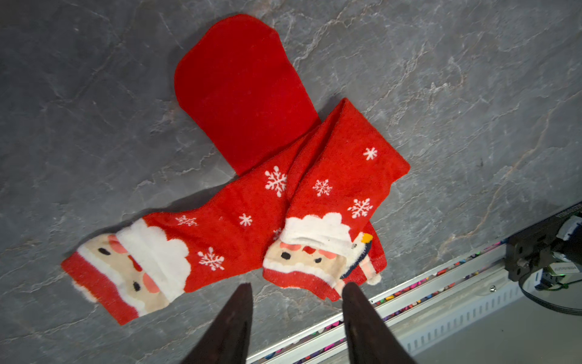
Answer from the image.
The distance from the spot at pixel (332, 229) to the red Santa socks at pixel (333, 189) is 38 millimetres.
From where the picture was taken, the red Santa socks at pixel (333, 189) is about 168 millimetres away.
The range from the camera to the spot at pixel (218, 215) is 162 millimetres.
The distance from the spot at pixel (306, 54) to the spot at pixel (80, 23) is 142 millimetres.
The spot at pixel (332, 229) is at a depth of 183 millimetres.
